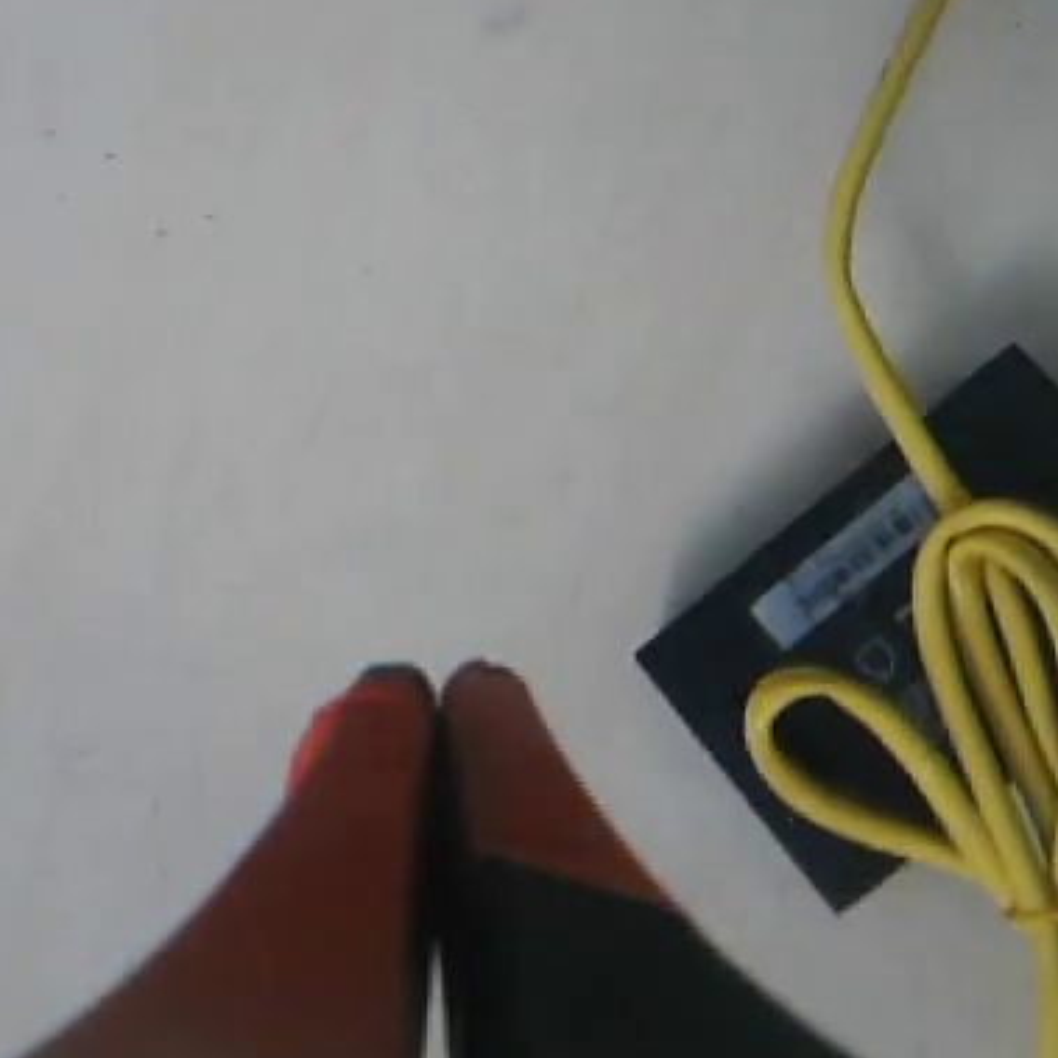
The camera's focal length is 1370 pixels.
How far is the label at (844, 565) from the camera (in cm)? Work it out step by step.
True size ≈ 3.5 cm
Edges: (765, 631), (927, 498)
Size in pixels = √((927 − 765)² + (631 − 498)²) = 210 px
Distance = focal length × true size / size in pixels = 1370 × 3.5 / 210 = 22.8 cm
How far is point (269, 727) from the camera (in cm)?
28.5
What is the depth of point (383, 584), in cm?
28.1
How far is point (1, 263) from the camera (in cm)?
32.1
